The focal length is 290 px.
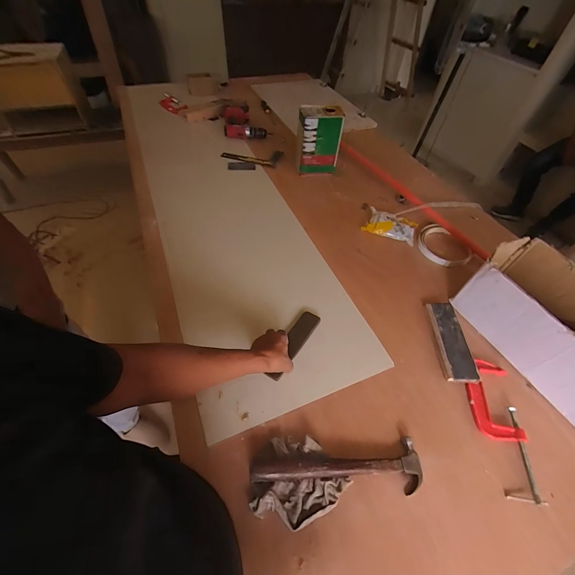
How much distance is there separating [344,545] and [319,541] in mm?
44

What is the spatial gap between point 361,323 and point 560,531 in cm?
50.3

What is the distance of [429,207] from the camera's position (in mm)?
1052

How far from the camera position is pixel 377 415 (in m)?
0.633

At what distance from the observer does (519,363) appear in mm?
690

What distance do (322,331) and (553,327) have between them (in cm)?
48.3

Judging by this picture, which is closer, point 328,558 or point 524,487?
point 328,558

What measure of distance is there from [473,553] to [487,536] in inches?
1.58

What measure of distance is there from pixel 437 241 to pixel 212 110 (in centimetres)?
122.9

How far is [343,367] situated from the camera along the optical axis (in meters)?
0.693

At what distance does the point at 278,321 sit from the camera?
77.7cm

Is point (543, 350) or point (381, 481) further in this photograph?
point (543, 350)

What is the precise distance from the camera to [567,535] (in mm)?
509

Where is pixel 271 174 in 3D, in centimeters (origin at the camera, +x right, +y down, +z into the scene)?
(-6.6, -46.9, 119.5)

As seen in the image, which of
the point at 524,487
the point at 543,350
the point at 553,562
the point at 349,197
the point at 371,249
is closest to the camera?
the point at 553,562

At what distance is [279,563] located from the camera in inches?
18.45

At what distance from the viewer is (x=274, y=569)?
46.4 cm

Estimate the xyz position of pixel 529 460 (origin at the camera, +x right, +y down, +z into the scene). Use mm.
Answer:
(481, 342, 571)

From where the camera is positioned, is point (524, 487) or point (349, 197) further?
point (349, 197)

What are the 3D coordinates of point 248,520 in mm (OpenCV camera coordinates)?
(-68, 407, 502)

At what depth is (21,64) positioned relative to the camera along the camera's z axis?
1.741 metres

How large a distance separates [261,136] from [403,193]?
699 millimetres

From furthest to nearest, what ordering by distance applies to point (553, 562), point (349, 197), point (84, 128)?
point (84, 128), point (349, 197), point (553, 562)
